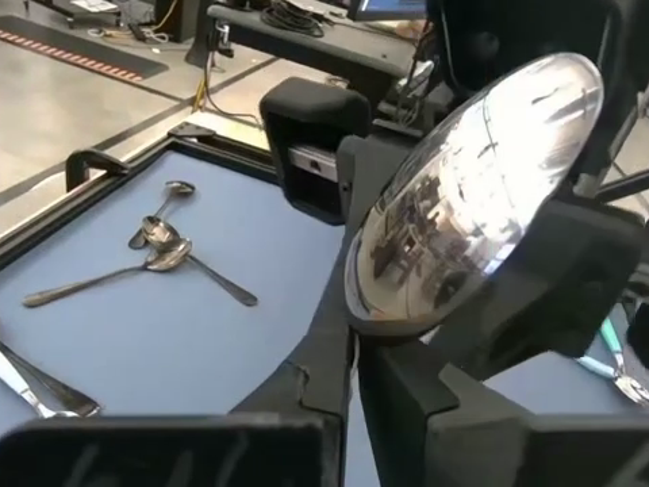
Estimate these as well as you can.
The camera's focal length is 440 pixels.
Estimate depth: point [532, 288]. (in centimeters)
~11.6 centimeters
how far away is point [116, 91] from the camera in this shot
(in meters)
~3.048 meters
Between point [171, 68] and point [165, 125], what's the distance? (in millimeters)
~1151 millimeters
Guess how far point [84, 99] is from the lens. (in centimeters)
~282.6 centimeters
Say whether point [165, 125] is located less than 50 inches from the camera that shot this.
No
